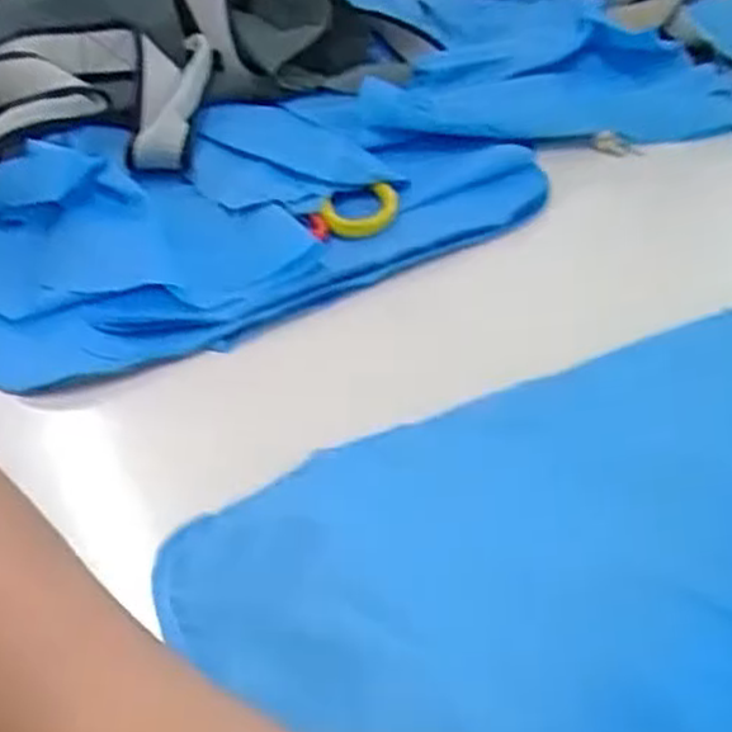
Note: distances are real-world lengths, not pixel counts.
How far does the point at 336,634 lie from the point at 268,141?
399 millimetres

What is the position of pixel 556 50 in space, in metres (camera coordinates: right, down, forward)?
(0.136, -0.226, 0.658)

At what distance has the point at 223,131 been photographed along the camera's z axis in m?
0.595

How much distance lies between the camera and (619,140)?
1.911ft

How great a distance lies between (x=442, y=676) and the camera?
248 millimetres

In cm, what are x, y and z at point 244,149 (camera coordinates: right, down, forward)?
(-7.8, -14.0, 58.9)

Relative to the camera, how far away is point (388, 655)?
0.254 meters

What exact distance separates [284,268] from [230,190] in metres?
0.093

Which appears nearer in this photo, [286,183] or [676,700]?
[676,700]

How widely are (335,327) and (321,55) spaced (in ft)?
0.992

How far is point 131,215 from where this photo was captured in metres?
0.514

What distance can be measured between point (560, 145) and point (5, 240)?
343 mm

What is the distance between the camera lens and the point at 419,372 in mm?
475

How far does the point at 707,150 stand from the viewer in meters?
0.564

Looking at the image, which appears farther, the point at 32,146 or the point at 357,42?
the point at 357,42

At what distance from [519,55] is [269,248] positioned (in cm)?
28.9

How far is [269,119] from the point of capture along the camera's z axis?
0.611 meters

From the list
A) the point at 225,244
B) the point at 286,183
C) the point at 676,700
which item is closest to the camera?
the point at 676,700

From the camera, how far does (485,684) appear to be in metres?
0.247

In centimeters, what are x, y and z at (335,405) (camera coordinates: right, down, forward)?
(-1.5, 1.9, 46.1)

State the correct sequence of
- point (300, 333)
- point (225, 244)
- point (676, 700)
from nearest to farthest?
point (676, 700)
point (300, 333)
point (225, 244)

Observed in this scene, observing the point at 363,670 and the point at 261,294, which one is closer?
the point at 363,670

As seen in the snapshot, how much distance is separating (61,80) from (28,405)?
0.290 metres
